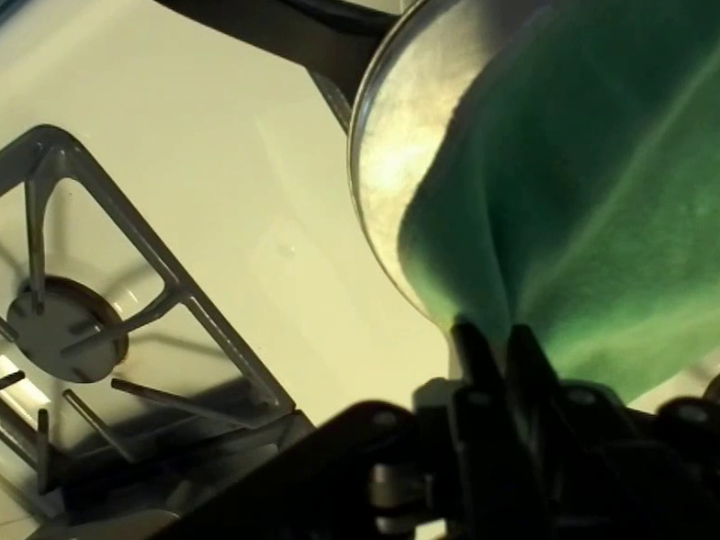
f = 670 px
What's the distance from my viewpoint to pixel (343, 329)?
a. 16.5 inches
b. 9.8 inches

a. 16.5 inches

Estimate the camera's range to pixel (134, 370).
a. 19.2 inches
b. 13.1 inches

a. 19.2 inches

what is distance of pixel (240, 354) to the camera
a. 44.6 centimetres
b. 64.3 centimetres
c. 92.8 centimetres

a. 44.6 centimetres

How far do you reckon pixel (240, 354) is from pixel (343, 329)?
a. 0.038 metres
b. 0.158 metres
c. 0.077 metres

c. 0.077 metres

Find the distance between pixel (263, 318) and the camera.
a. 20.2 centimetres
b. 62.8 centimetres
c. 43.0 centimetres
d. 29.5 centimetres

c. 43.0 centimetres

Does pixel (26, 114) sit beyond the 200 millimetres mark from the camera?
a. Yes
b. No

a. Yes

